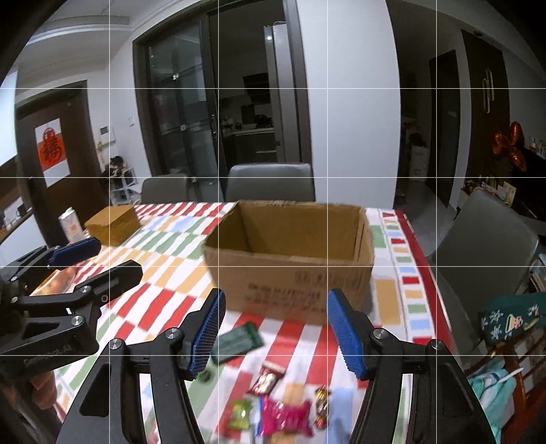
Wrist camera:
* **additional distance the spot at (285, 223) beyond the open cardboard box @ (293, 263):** 14.4 centimetres.
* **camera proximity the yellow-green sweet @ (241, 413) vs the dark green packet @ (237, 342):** The yellow-green sweet.
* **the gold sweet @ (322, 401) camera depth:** 19.9 centimetres.
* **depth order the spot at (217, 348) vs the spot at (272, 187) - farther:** The spot at (272, 187).
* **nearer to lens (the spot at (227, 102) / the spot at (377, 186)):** The spot at (377, 186).
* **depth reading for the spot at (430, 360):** 5.5 centimetres.
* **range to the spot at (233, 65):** 265.7 centimetres.
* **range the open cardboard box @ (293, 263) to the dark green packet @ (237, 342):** 16.6 centimetres.
